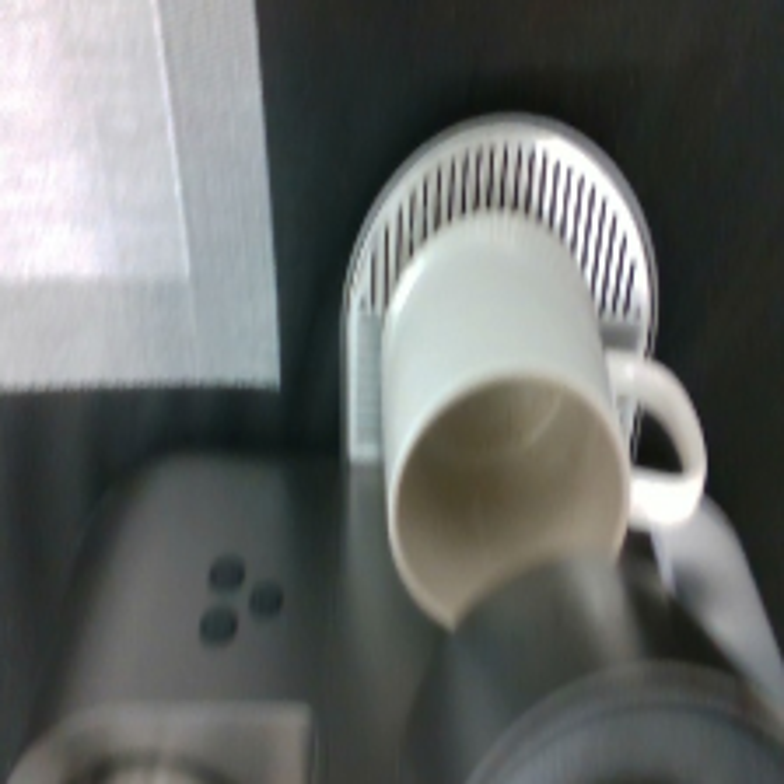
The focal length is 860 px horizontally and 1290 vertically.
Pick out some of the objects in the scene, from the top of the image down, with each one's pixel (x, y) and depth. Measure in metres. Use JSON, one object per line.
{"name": "white cloth", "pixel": [138, 229], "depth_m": 0.411}
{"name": "white mug", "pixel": [505, 456], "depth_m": 0.418}

